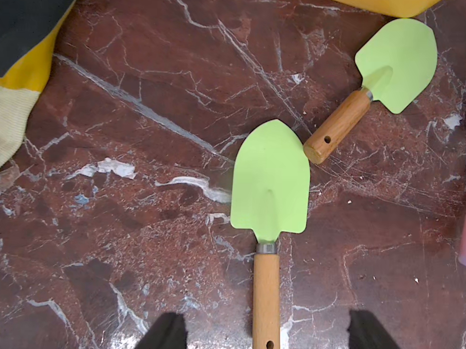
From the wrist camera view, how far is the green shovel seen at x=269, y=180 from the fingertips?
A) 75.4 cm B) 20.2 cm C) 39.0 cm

B)

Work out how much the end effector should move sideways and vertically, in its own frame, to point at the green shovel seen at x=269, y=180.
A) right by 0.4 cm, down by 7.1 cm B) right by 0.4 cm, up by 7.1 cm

A)

